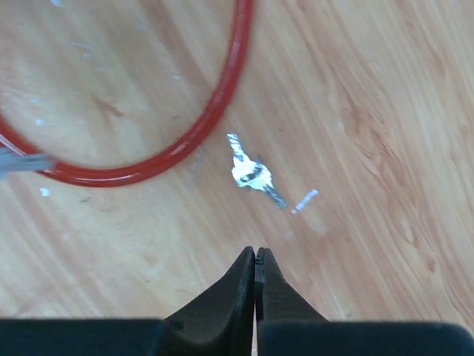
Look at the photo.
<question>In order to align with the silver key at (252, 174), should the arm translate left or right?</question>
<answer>left</answer>
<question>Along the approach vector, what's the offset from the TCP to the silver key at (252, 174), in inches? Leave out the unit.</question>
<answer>4.8</answer>
